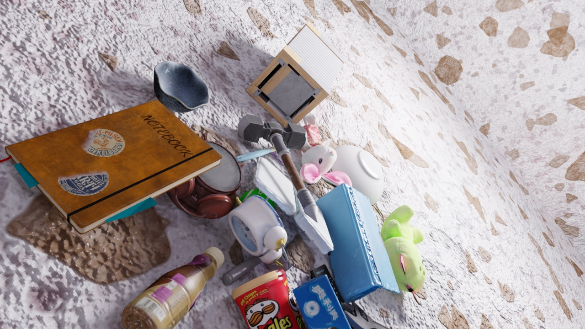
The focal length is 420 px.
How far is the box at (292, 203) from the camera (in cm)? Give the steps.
Edges: (256, 165), (333, 245)
Actual size parallel to the image plane ≈ 20.6 cm
Size in pixels = sqrt((333 - 256)^2 + (245 - 165)^2) = 111 px
Distance from the camera = focal length * actual size / size in pixels = 420 * 20.6 / 111 = 77.9 cm
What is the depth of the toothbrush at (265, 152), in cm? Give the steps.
Edges: (235, 158), (287, 148)
Actual size parallel to the image plane ≈ 11.0 cm
Size in pixels = sqrt((287 - 235)^2 + (158 - 148)^2) = 53 px
Distance from the camera = focal length * actual size / size in pixels = 420 * 11.0 / 53 = 87.2 cm
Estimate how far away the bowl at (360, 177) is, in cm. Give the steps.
Edges: (335, 148), (383, 191)
Actual size parallel to the image plane ≈ 16.6 cm
Size in pixels = sqrt((383 - 335)^2 + (191 - 148)^2) = 64 px
Distance from the camera = focal length * actual size / size in pixels = 420 * 16.6 / 64 = 108.9 cm
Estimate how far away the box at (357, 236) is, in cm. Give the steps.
Edges: (335, 187), (369, 293)
Actual size parallel to the image plane ≈ 23.2 cm
Size in pixels = sqrt((369 - 335)^2 + (293 - 187)^2) = 111 px
Distance from the camera = focal length * actual size / size in pixels = 420 * 23.2 / 111 = 87.8 cm
